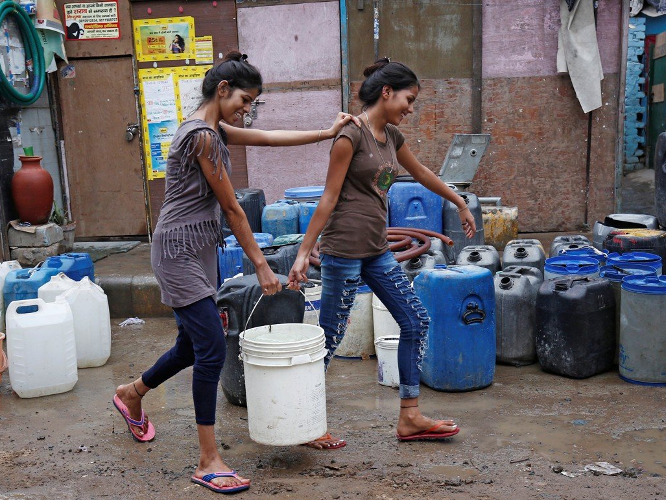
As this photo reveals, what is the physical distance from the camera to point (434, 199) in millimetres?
7412

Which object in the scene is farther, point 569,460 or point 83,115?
point 83,115

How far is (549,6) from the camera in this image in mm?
8732

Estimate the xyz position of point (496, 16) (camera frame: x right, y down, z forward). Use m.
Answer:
(1.86, -2.66, 8.78)

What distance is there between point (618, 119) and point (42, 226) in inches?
256

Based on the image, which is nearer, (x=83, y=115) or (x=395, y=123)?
(x=395, y=123)

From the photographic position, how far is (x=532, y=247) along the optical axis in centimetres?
621

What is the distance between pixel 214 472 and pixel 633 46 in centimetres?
1425

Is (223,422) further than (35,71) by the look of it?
No

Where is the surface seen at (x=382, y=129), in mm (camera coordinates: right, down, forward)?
(258, -622, 3981)

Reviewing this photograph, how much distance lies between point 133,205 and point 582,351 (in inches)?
244

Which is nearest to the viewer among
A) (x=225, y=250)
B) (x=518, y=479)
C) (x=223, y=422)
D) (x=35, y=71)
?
(x=518, y=479)

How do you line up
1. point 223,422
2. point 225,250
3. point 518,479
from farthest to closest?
1. point 225,250
2. point 223,422
3. point 518,479

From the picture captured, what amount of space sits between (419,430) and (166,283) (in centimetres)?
153

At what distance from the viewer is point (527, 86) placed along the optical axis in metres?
8.90

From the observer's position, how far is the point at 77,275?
6515mm

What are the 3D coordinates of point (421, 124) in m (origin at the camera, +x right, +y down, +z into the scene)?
(1.04, -1.47, 9.02)

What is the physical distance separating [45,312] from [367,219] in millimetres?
2439

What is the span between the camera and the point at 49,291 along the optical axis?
19.1 feet

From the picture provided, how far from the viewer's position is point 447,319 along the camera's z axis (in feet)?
15.6

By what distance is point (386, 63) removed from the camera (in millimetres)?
3952

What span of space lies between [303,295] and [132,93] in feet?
18.3

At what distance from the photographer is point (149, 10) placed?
29.6 feet
